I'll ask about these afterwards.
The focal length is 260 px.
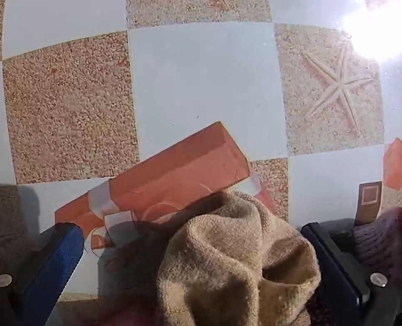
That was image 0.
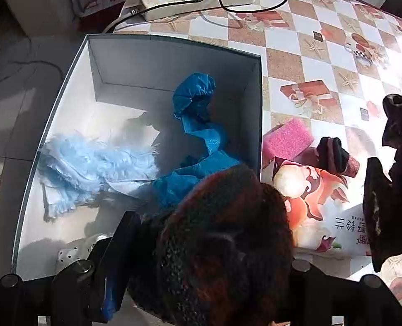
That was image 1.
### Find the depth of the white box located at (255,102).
260 millimetres

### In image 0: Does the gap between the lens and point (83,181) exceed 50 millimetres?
Yep

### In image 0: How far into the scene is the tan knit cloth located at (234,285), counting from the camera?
77 millimetres

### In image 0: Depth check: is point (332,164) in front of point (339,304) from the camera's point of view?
Nope

